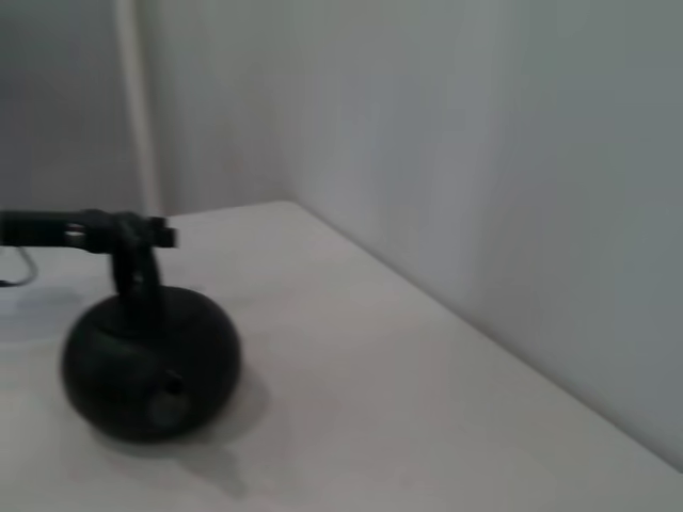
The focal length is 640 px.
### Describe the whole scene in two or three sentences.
A blurry view shows a pale, mostly bare surface bordered by plain light grey walls. On the left is a glossy-looking black rounded object with a post rising from its top and a dark arm reaching toward the left edge. A thin dark cable or wire-like piece is also visible at the far left.

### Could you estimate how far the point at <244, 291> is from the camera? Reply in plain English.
Close to 68.7 centimeters.

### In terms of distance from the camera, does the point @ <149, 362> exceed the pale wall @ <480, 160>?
no

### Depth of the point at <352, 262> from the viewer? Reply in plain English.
Depth: 75.0 centimeters.

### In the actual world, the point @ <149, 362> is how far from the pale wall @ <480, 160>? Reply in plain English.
32.6 centimeters or so.

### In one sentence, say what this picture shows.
A rounded black object with an upright post and a sideways arm sits on a pale surface beside plain walls.

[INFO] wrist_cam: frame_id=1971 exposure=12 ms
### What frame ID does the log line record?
1971

